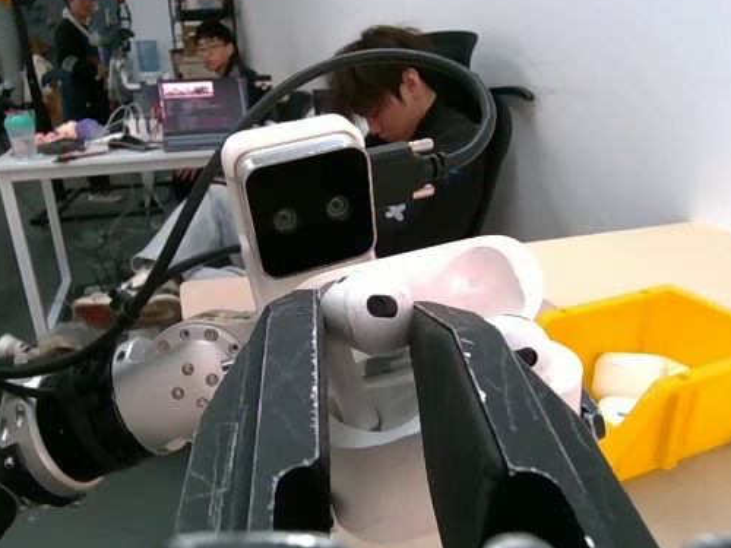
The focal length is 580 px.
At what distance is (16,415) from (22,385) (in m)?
0.01

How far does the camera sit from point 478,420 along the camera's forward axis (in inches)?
2.57

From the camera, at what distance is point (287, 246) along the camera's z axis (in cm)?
18.3

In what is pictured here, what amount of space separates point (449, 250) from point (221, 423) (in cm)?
7.5

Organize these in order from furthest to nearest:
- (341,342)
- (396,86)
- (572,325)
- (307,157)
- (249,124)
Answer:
(396,86)
(572,325)
(249,124)
(307,157)
(341,342)

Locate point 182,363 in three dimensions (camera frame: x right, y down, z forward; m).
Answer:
(-0.080, 0.039, 0.245)

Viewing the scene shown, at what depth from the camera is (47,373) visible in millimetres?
262

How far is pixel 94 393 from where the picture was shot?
0.25 meters

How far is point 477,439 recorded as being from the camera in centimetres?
6.5

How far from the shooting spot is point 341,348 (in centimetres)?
10.6

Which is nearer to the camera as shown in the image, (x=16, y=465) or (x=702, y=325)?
(x=16, y=465)

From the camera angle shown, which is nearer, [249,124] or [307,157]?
[307,157]

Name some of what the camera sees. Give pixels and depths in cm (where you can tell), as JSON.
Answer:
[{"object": "small white earbud", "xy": [369, 309], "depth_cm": 9.8}, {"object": "desk", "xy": [144, 151]}]

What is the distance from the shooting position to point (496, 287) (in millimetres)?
126

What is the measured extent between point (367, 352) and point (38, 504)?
0.26 meters

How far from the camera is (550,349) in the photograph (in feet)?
0.40

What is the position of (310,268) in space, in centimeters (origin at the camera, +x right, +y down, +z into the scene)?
(-1.8, -0.2, 18.9)

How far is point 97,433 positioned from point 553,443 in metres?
0.25
